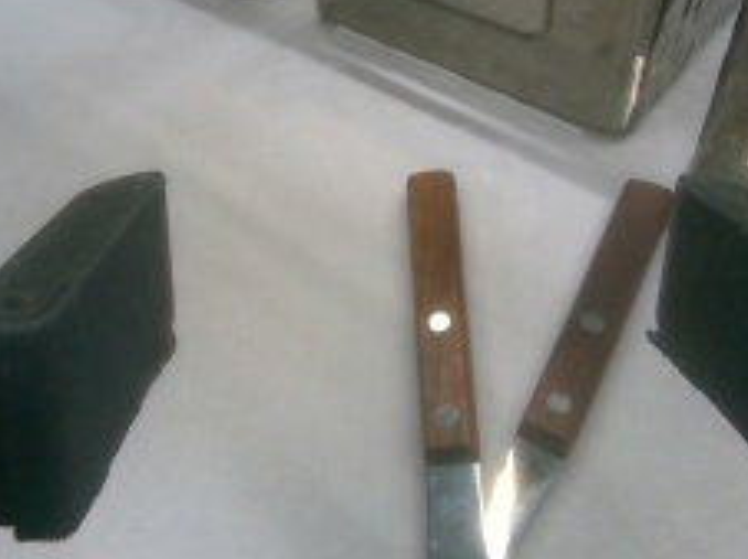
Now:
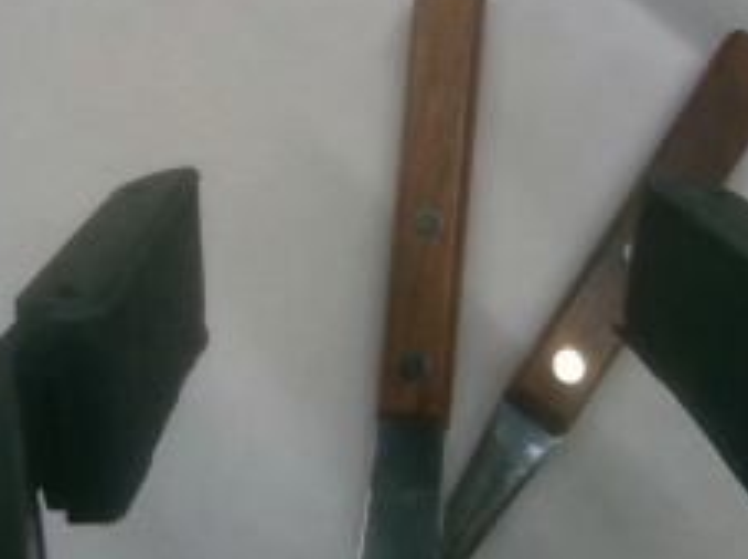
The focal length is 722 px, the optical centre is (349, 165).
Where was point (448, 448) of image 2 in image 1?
[482, 476]
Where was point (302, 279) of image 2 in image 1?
[353, 379]
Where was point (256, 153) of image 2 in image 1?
[308, 300]
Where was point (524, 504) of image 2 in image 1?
[548, 518]
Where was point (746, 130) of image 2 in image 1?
[649, 238]
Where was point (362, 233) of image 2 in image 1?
[393, 343]
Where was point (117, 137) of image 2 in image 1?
[204, 300]
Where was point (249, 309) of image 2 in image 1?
[316, 404]
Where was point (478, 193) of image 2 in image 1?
[472, 307]
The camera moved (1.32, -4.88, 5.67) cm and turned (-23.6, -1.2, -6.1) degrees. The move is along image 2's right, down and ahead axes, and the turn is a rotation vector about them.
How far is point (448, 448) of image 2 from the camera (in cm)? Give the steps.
In image 1: (482, 476)
Lens distortion: small
With the camera's turn undone = (482, 476) rotated by (23.6, 1.2, 6.1) degrees = (470, 174)
Parallax in y = 174 − 448 = -274 px
Pixels from centre = 174 − 165 = 9 px
Depth = (focal length × move down − pixels from centre × move ahead) ÷ parallax = (722 × (-4.88) − 9 × 5.67) ÷ (-274) = (-3523.36 − 51.03) ÷ (-274) = -3574.39 ÷ (-274) = 13.0 cm
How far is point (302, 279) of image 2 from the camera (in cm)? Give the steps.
In image 1: (353, 379)
Lens distortion: small
With the camera's turn undone = (353, 379) rotated by (23.6, 1.2, 6.1) degrees = (362, 76)
Parallax in y = 76 − 279 = -203 px
Pixels from centre = 76 − 165 = -89 px
Depth = (focal length × move down − pixels from centre × move ahead) ÷ parallax = (722 × (-4.88) − (-89) × 5.67) ÷ (-203) = (-3523.36 − (-504.63)) ÷ (-203) = -3018.73 ÷ (-203) = 14.9 cm
